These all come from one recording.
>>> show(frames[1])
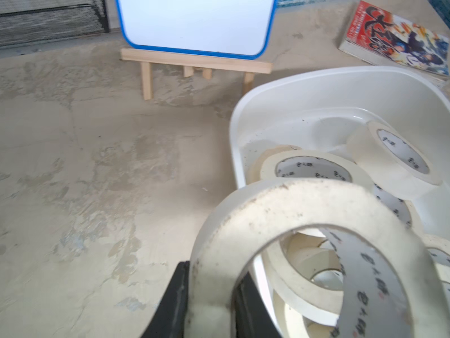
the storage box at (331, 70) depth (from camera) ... 27.3 cm
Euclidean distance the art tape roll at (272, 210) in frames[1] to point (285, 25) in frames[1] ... 47.7 cm
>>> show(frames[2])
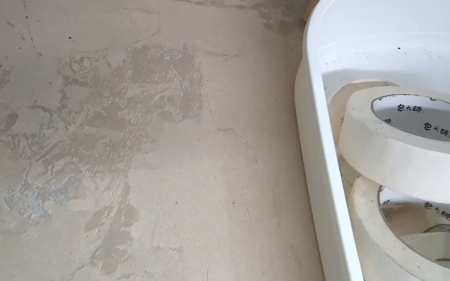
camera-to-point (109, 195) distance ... 30.3 cm
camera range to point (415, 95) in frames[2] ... 30.7 cm
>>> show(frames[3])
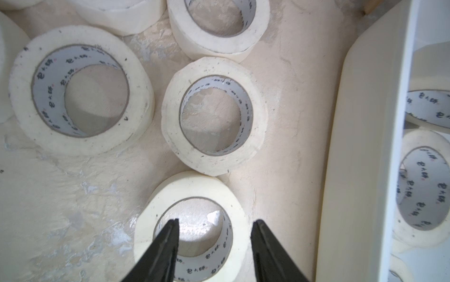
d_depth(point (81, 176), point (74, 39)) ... 2.9 cm
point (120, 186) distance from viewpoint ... 17.5 cm
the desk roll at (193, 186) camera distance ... 16.1 cm
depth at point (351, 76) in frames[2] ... 37.9 cm
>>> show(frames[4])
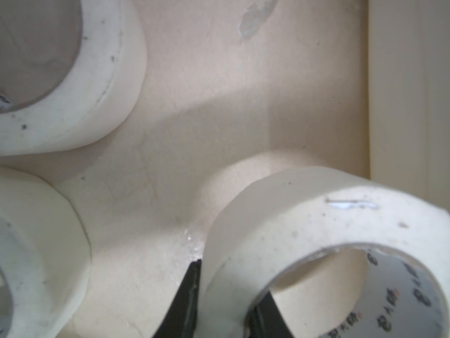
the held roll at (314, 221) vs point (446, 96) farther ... point (446, 96)
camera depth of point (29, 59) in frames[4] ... 10.9 cm
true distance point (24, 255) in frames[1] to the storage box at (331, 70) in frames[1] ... 49.2 cm
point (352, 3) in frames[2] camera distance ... 31.6 cm
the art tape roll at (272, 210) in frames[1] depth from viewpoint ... 7.6 cm
